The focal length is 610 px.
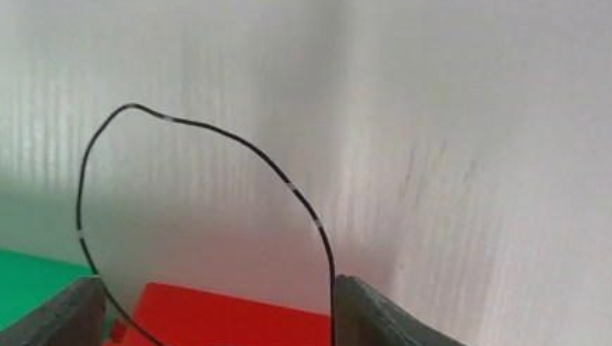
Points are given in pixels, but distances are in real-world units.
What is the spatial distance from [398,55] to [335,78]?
2.4 centimetres

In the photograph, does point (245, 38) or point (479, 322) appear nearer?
point (245, 38)

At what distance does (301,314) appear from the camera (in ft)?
0.821

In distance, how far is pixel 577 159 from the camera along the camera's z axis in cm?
25.2

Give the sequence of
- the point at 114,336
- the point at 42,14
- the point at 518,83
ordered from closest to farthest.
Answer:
1. the point at 114,336
2. the point at 42,14
3. the point at 518,83

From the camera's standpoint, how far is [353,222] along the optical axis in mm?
248

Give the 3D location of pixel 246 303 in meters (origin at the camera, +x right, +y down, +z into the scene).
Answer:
(-0.025, 0.054, 0.247)

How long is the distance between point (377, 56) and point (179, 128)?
0.261 ft

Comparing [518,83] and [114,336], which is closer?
[114,336]

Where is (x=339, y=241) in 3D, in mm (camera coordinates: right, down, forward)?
(13, 28, 250)

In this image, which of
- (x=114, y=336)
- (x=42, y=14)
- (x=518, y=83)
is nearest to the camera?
(x=114, y=336)

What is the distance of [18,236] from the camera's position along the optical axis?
23.6 cm

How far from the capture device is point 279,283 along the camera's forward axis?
0.823ft

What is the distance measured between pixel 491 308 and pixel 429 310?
25 millimetres

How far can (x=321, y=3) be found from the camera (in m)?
0.230

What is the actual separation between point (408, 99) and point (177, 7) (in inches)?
3.67

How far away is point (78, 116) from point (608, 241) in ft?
0.711

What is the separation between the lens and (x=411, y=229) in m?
0.252

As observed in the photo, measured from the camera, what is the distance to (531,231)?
256 millimetres

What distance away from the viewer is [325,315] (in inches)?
10.01

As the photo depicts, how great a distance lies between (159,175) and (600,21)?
0.173m

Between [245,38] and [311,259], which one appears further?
[311,259]

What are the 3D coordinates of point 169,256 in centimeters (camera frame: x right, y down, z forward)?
(-5.6, 3.4, 24.4)
